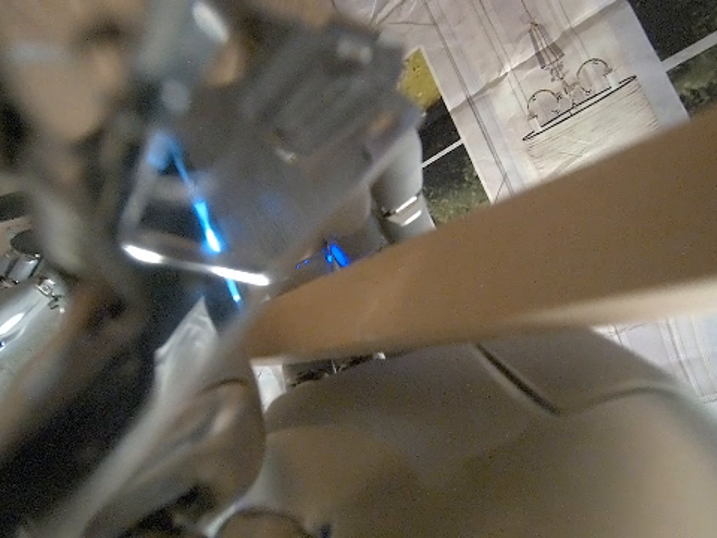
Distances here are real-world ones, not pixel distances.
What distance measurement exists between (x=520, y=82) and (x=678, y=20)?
14.5 cm

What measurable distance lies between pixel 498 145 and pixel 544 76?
0.258 ft

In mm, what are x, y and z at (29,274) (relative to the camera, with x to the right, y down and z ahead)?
(-380, 5, 344)

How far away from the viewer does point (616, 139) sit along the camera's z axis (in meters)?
0.406

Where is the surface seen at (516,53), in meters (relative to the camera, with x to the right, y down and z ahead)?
(0.182, -0.233, 0.419)

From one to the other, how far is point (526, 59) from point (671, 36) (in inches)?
5.14

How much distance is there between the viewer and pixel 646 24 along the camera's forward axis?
1.281 feet

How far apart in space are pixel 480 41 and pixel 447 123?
9.0 centimetres

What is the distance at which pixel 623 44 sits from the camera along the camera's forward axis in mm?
395

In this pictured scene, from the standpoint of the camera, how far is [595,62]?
40.2 centimetres

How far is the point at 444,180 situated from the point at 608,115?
177mm

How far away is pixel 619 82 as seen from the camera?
39.9 cm

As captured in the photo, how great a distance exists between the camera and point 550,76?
1.355 feet

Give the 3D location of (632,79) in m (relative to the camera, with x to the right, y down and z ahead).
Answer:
(0.290, -0.186, 0.396)

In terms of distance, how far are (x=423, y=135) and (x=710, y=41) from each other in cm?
28.2

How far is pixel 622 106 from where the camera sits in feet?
1.314

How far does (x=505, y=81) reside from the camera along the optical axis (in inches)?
16.73

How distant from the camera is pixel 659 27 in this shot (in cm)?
38.9
